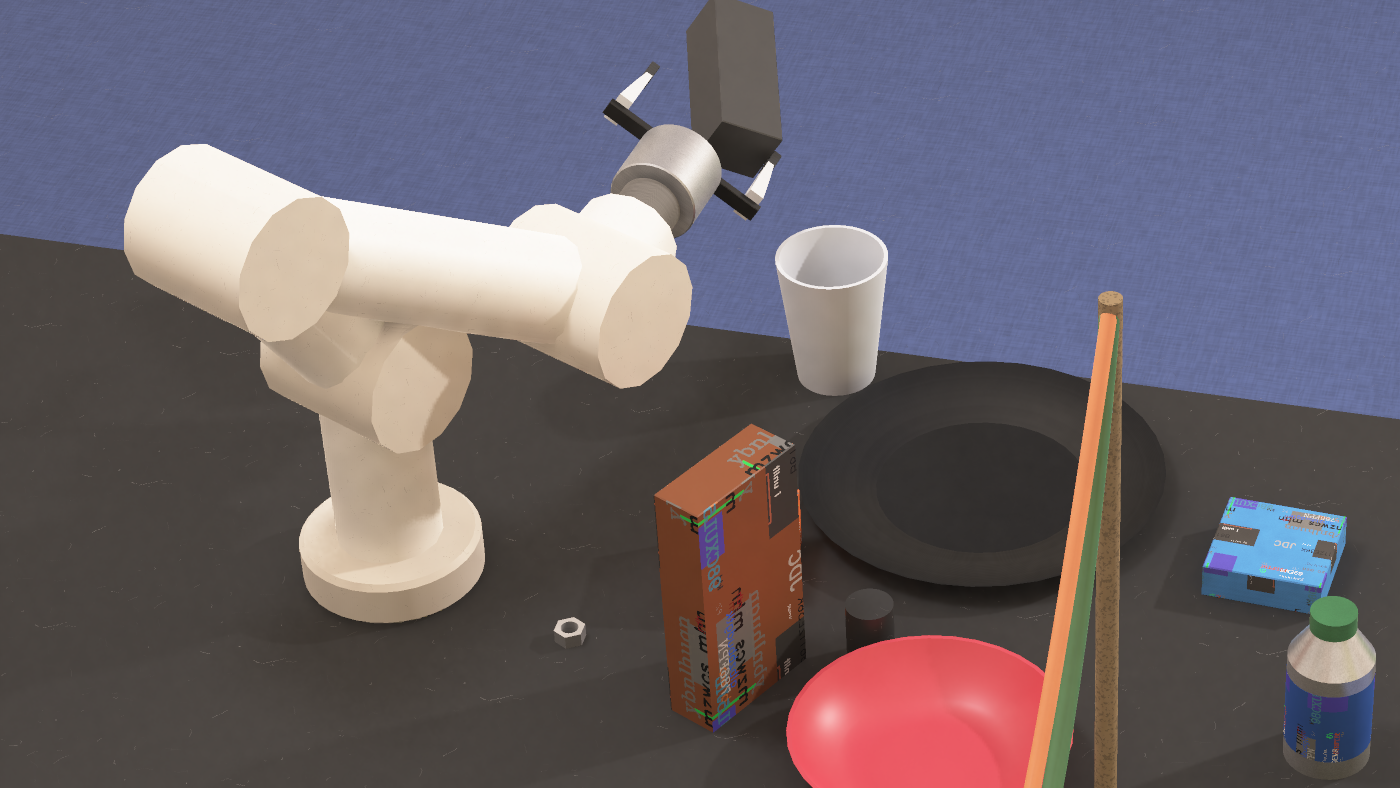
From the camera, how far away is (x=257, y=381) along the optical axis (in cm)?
281.8

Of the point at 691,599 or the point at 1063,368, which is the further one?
the point at 1063,368

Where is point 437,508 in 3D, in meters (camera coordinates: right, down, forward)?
(-0.182, 0.079, 2.588)

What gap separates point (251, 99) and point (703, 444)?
7.294 ft

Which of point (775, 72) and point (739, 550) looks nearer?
point (739, 550)

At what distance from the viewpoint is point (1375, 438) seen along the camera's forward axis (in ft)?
8.80

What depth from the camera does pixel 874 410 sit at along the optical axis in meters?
2.72

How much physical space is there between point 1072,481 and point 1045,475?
20 mm

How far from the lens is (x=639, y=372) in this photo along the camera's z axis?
2.55 metres

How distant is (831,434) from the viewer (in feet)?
8.85

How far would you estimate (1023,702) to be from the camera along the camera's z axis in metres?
2.45

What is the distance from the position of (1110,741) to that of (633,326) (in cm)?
46.7

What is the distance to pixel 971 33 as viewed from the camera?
4.86 meters

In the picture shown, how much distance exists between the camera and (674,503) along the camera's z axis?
7.785 feet

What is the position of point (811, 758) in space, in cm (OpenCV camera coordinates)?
(7.2, 23.6, 241.5)

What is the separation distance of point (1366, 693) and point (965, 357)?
6.354ft

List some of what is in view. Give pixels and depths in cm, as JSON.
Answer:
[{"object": "block", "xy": [735, 83], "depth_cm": 272.4}, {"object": "plate", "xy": [966, 472], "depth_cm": 267.3}]

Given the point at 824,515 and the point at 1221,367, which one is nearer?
the point at 824,515
